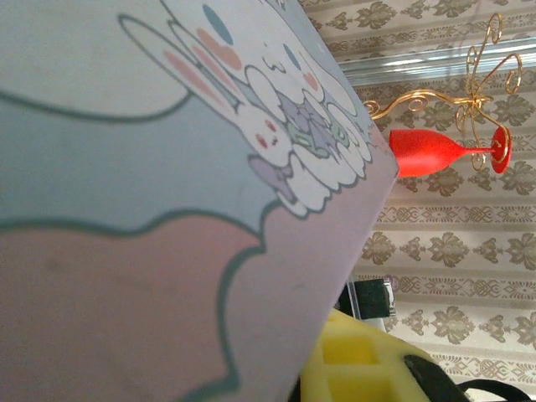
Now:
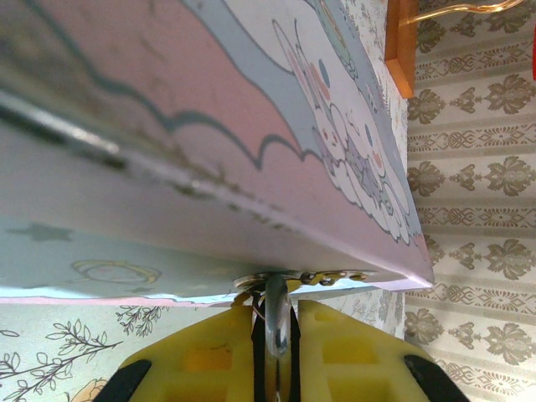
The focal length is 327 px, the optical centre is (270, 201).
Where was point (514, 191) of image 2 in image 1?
[380, 260]
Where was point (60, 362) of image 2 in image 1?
out of view
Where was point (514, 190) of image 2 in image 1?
[380, 260]
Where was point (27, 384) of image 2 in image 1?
out of view
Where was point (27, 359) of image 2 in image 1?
out of view
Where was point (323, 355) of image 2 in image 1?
on the gripper
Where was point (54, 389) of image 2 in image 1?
out of view
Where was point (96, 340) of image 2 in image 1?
out of view
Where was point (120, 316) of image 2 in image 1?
out of view
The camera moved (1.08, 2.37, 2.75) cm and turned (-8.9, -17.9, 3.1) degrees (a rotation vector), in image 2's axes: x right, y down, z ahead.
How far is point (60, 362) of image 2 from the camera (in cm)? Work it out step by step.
Same point in image 1: out of view, so can't triangulate
Depth ≈ 11.7 cm
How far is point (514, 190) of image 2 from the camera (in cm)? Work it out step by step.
Same point in image 1: (380, 260)
Lens distortion: small
Corrected for the turn = (380, 260) rotated by (8.9, 17.9, -3.1) degrees = (511, 204)
Disparity in y = 204 - 190 = 14 px
Pixels from centre = 204 - 201 = 3 px
Depth = (focal length × move down - pixels from centre × move ahead) / disparity = (327 × 2.37 - 3 × 2.75) / 14 = (774.99 - 8.25) / 14 = 766.74 / 14 = 54.8 cm
